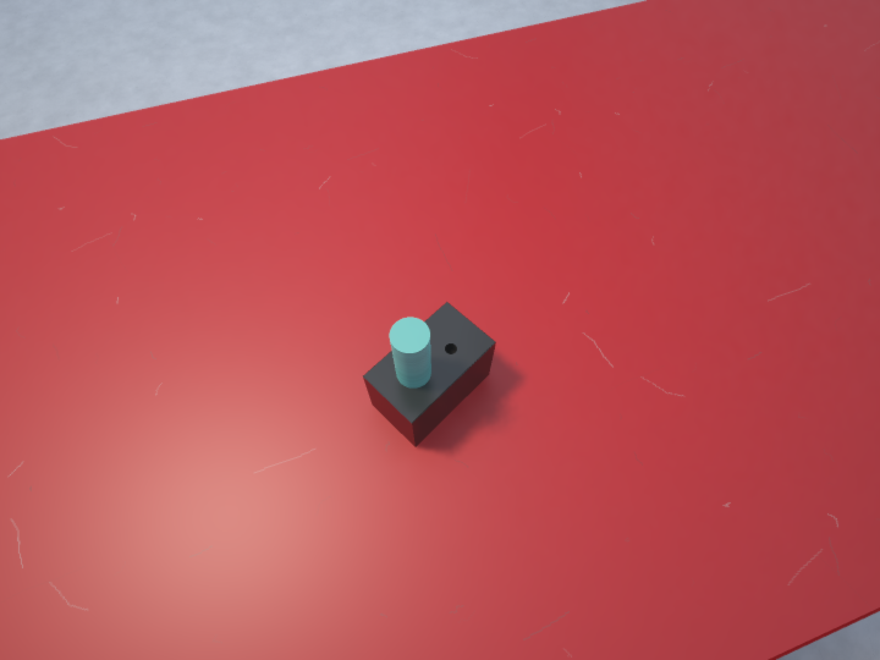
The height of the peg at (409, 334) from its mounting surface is 4.4 centimeters.
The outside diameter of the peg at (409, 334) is 1.9 centimeters.
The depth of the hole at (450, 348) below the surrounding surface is 0.8 centimeters.
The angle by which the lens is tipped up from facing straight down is 28°.
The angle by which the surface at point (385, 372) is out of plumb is 90°.
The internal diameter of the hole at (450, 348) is 0.7 centimeters.
